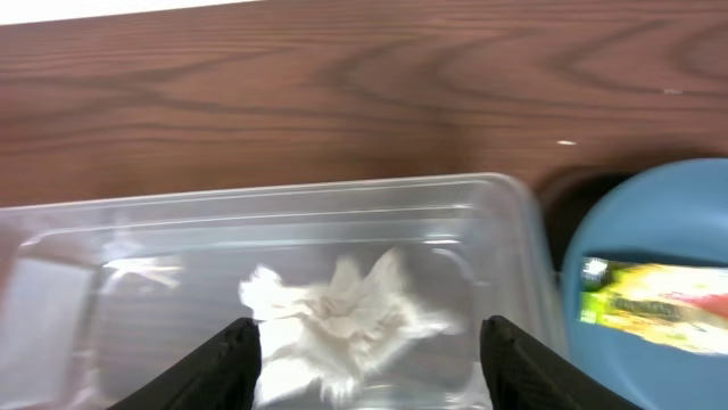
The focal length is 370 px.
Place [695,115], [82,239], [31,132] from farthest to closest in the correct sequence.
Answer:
[31,132] → [695,115] → [82,239]

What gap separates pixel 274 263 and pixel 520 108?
0.772 feet

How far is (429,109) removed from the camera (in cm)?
31.5

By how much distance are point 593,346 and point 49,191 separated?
0.463 meters

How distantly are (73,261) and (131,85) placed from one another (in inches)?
7.03

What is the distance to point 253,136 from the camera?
32.8 centimetres

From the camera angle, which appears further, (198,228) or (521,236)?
(198,228)

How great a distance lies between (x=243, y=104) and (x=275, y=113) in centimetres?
3.4

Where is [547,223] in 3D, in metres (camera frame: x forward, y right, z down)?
(0.274, 0.134, 0.013)

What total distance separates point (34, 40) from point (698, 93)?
0.645 metres

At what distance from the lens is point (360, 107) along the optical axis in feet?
1.063

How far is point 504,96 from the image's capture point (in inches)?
12.23

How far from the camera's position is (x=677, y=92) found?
0.961ft

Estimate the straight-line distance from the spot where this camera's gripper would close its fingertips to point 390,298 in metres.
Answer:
0.162

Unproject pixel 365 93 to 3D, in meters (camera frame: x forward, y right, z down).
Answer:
(0.327, -0.001, -0.099)

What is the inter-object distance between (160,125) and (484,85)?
297 millimetres

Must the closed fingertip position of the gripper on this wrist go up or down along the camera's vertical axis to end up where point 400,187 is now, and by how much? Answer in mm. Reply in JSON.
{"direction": "up", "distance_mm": 43}

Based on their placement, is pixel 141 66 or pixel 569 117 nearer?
pixel 569 117

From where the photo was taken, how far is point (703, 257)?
251 mm

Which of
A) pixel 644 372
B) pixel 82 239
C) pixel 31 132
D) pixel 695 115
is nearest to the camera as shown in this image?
pixel 644 372

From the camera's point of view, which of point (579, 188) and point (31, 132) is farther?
point (31, 132)

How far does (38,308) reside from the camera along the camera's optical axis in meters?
0.285

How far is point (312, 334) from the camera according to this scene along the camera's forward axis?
0.830ft

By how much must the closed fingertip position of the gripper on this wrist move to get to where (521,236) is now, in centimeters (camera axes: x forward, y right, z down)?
(7.7, 7.3, -1.9)

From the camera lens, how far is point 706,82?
0.293 m

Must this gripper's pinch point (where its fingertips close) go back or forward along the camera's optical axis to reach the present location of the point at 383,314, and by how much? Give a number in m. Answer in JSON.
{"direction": "forward", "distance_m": 0.150}

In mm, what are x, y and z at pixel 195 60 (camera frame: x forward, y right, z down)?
(364, -170, -144)
